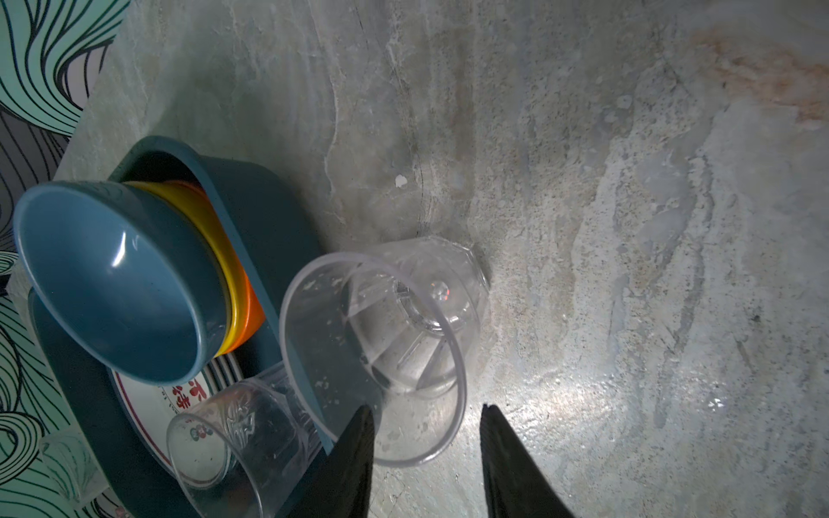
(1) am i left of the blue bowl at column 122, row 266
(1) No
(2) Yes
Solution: (1)
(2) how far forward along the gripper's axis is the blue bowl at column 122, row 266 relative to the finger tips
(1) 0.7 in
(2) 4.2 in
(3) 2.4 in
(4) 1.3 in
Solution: (2)
